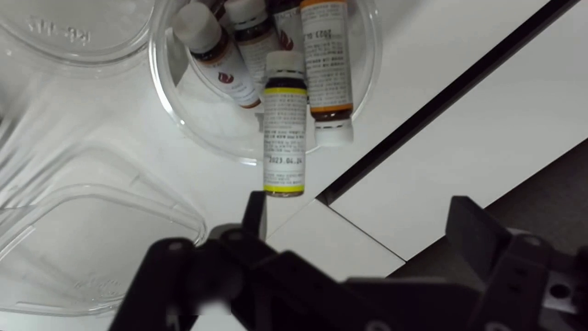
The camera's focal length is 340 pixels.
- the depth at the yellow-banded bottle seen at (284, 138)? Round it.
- 0.19 meters.
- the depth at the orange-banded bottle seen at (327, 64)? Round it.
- 0.18 meters.
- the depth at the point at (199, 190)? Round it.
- 0.30 meters.
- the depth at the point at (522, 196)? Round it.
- 0.38 meters.
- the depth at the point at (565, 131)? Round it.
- 0.33 meters.
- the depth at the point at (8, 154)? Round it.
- 0.25 meters.
